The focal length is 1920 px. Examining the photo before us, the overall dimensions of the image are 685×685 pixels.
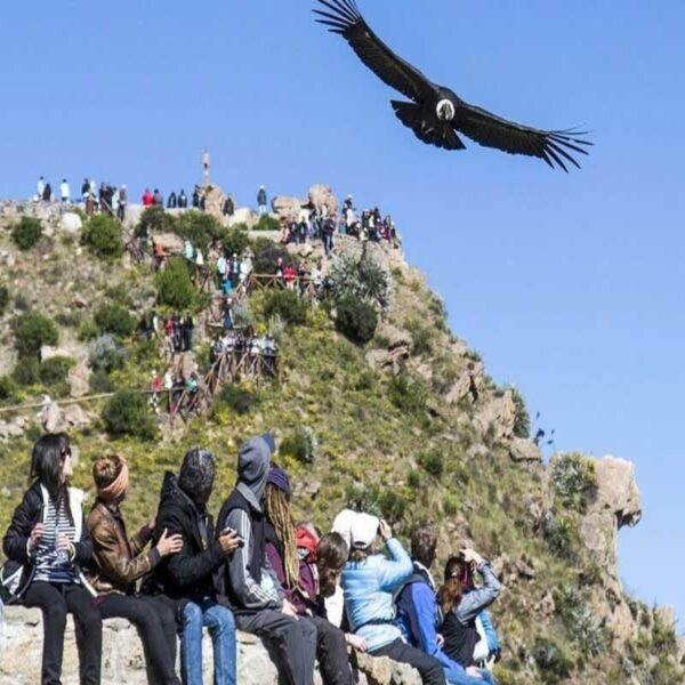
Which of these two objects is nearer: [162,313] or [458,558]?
[458,558]

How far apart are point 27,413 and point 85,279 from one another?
917 cm

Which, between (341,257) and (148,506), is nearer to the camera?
(148,506)

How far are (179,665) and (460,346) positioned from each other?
5359cm

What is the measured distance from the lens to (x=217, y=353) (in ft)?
190

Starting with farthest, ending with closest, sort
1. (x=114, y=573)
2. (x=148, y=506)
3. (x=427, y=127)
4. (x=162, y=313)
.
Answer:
1. (x=162, y=313)
2. (x=148, y=506)
3. (x=427, y=127)
4. (x=114, y=573)

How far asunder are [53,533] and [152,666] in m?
1.14

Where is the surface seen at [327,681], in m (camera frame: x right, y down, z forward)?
(-0.11, 2.50, 14.16)

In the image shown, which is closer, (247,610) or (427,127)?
(247,610)

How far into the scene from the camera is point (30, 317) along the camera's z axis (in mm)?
61500

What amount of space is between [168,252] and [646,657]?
68.2ft

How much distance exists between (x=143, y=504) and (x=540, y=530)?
15.1 metres

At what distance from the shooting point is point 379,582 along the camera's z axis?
14922 millimetres

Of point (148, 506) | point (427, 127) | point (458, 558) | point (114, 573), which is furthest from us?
point (148, 506)

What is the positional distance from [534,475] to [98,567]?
50901mm

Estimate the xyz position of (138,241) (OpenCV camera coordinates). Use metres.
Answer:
(-6.94, -3.44, 65.31)

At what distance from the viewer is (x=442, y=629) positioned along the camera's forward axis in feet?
52.7

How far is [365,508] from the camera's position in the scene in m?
52.2

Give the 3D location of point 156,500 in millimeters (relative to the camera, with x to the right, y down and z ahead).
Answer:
(-4943, 4213, 51125)

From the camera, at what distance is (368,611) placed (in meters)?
15.0

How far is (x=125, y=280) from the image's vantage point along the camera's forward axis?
210 feet

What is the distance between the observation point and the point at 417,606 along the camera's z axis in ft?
49.9

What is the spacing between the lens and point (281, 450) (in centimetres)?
5619
